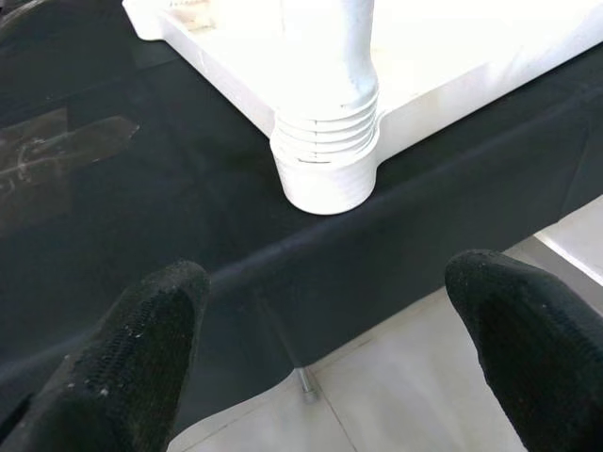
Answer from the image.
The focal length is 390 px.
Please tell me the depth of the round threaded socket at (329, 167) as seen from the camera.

20.8cm

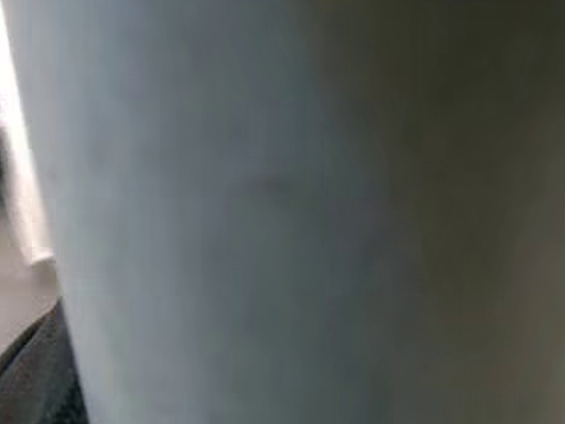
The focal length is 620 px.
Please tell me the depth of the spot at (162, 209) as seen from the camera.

5.6cm

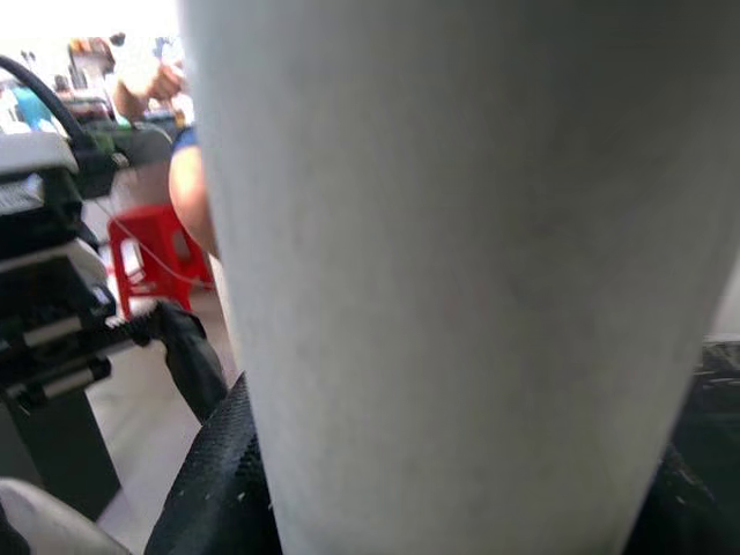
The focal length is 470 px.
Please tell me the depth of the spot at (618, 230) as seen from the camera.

5.0cm

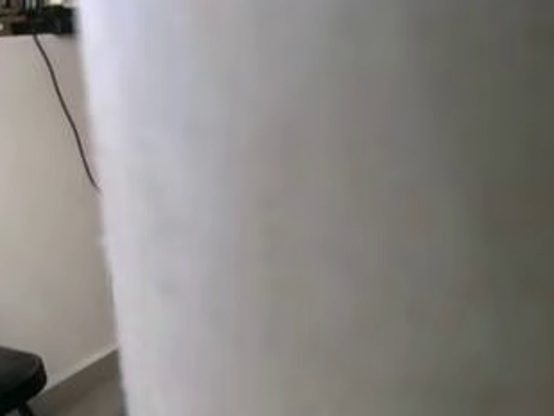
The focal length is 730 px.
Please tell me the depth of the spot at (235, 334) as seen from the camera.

5.7cm

